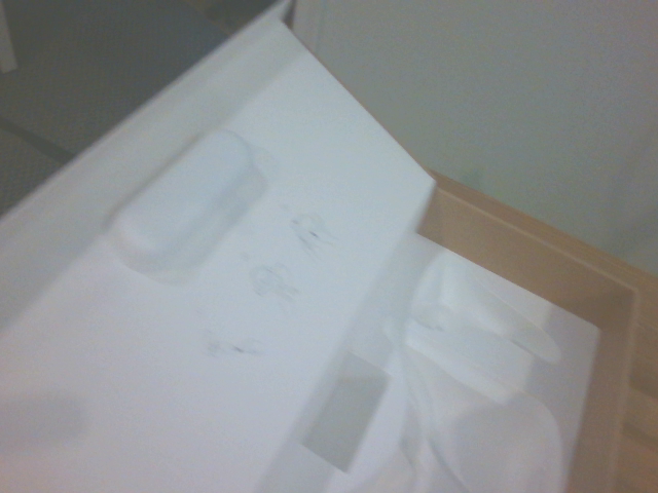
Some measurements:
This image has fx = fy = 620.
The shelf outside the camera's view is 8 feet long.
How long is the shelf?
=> 8 feet
At what distance from the camera does the spot at <185, 334> appear, in millimetres?
=> 375
What's the distance to the spot at <281, 331> from the camera position, in millimetres?
=> 402
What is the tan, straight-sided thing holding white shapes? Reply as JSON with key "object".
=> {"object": "box"}
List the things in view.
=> white panel, white oblong object, tan box, white shapes in the box
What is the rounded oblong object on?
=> a white panel
From this vantage point, how far off is the spot at <296, 343>, in millimetres?
=> 405
Give me the range from the camera to the lid seen at <205, 309>. Measure in millimetres.
=> 385
